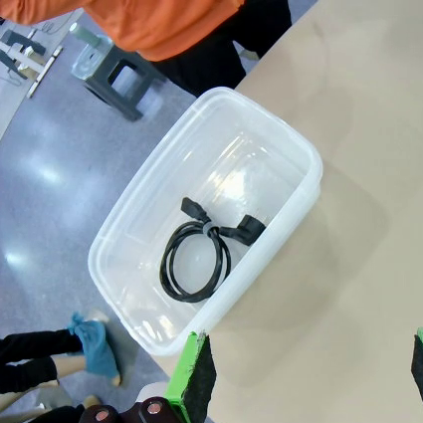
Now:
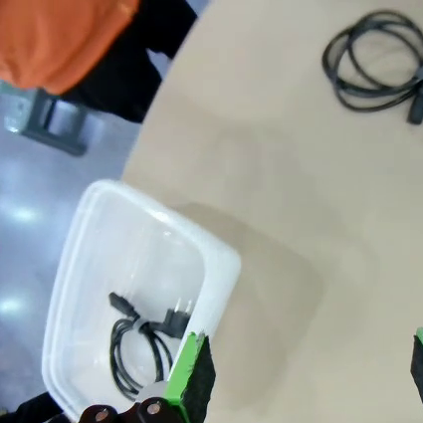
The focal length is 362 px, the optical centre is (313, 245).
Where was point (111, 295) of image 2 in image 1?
[185, 199]
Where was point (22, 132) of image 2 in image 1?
[87, 80]
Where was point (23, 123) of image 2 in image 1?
[91, 72]
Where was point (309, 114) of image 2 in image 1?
[399, 93]
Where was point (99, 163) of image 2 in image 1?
[151, 133]
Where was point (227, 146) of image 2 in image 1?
[326, 102]
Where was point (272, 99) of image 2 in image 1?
[371, 76]
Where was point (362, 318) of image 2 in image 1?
[416, 260]
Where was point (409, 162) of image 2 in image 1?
out of view
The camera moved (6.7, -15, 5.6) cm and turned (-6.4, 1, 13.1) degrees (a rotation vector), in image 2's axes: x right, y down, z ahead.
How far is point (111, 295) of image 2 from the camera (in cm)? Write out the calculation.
Same point in image 1: (185, 199)
Lens distortion: too large to triangulate
Estimated depth: about 45.3 cm
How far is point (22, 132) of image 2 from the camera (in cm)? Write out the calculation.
Same point in image 1: (87, 80)
Lens distortion: too large to triangulate
Estimated depth: about 120.9 cm
